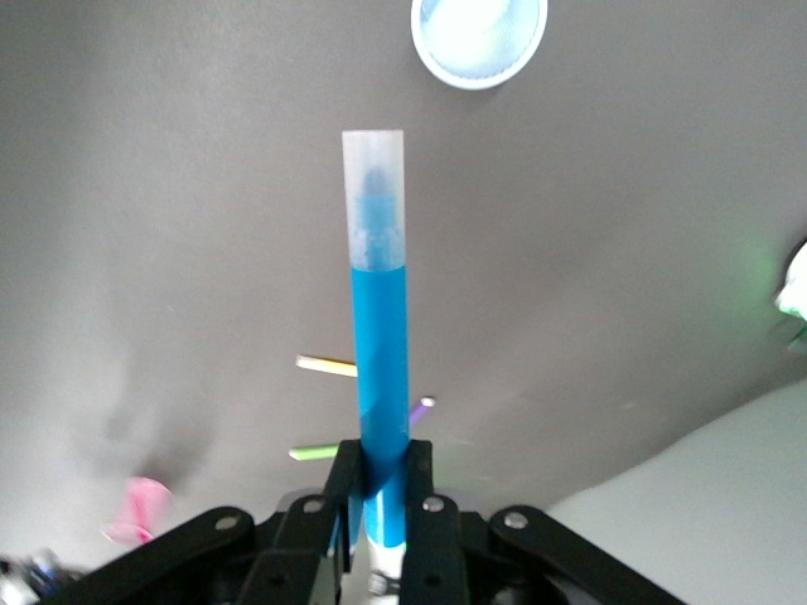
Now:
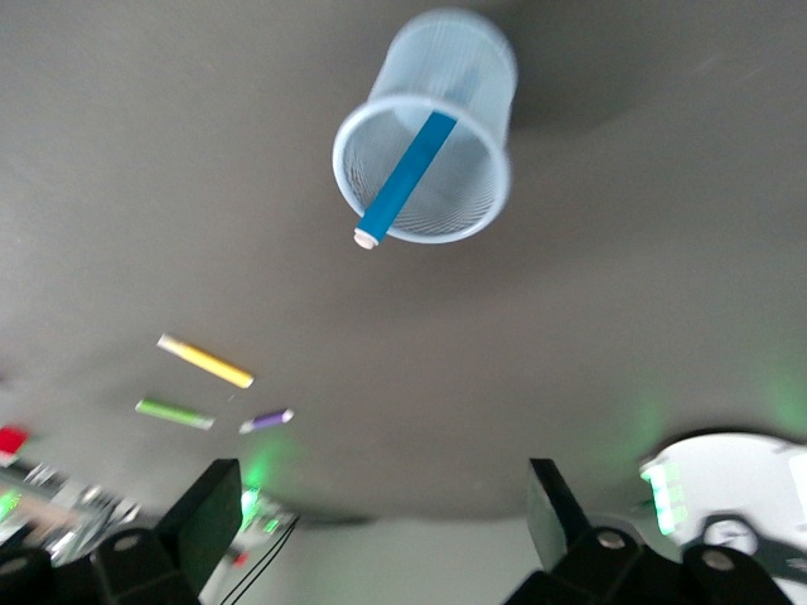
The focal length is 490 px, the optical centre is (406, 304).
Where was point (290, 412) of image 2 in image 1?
[430, 396]
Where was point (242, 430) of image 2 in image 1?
hidden
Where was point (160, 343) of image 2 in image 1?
[300, 366]
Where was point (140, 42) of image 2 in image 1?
[237, 66]
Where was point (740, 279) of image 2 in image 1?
[771, 35]
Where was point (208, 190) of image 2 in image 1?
[309, 178]
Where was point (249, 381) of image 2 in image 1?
hidden
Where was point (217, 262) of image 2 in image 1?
[330, 249]
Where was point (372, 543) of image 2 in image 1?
hidden
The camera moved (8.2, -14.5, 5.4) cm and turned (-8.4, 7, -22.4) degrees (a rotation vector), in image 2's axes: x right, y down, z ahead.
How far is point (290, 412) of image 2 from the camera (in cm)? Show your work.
Same point in image 1: (430, 396)
Lens distortion: small
Corrected for the turn = (430, 396) rotated by (8.4, -7, 22.4) degrees = (349, 316)
Disparity in y = 316 − 412 = -96 px
Pixels from centre = 316 − 304 = 12 px
Depth = (focal length × move down − pixels from centre × move ahead) / disparity = (490 × (-14.5) − 12 × 5.4) / (-96) = (-7105 − 64.8) / (-96) = -7169.8 / (-96) = 74.7 cm
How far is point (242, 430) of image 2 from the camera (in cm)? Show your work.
Same point in image 1: hidden, so can't triangulate
Depth by eye ≈ 84.1 cm
